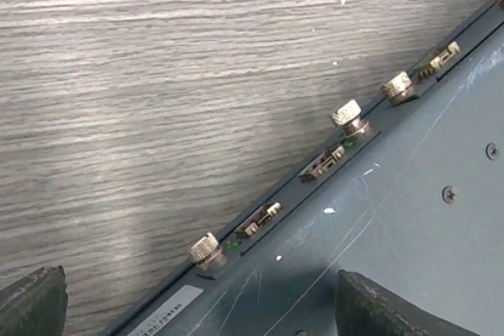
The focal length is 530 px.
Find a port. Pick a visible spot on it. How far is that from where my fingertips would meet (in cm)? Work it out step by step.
Where the fingertips would meet: pixel (198, 282), depth ≈ 14.9 cm
Port: pixel (262, 216), depth ≈ 16.5 cm
Ahead = object depth - fingertip depth = 16.5 - 14.9 = 1.6 cm
Right of the fingertips ≈ 2.0 cm
Down from the fingertips ≈ -1.9 cm
Total distance = √(ahead² + right² + down²) = √(1.6² + 2.0² + (-1.9)²) = 3.2 cm
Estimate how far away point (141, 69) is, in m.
0.18
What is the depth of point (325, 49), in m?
0.20
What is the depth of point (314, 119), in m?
0.20
